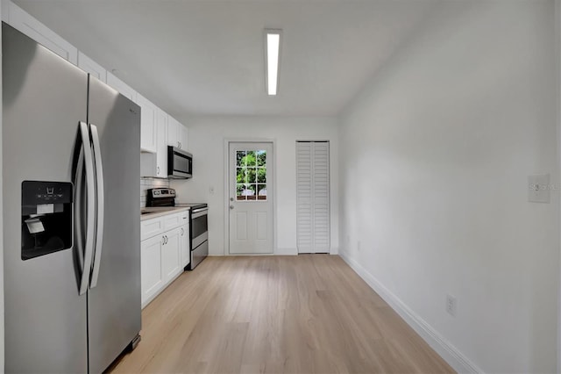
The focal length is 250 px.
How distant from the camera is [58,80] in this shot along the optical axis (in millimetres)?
1151

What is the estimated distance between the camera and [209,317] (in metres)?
2.24

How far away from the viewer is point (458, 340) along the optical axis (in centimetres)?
157

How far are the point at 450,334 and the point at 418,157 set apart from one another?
1281mm

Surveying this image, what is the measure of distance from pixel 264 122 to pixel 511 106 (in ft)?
11.7

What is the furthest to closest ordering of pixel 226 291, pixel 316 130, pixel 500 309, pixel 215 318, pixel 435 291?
pixel 316 130 > pixel 226 291 > pixel 215 318 > pixel 435 291 > pixel 500 309

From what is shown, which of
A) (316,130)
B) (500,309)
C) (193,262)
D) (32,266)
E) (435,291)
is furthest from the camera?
(316,130)

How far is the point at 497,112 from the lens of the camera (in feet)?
4.29

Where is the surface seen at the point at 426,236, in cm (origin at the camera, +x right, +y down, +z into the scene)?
(113, 38, 189)

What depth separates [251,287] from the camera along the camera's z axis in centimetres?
294

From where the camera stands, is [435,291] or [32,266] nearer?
[32,266]

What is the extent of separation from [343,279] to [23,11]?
3.74 metres

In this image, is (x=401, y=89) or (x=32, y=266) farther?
(x=401, y=89)

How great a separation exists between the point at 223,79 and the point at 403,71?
1941 mm

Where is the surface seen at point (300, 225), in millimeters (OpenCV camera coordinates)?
(360, 695, 4469)

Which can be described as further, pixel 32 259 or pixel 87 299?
pixel 87 299

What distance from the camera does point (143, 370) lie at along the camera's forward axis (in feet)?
5.23

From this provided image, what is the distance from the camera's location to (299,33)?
6.82 ft

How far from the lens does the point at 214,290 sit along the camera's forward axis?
2.86m

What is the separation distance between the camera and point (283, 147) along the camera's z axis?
4.41 meters

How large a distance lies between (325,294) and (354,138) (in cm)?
216

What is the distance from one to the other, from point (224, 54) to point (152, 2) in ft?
2.45

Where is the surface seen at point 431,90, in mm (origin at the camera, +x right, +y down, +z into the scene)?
(1135, -720, 1839)
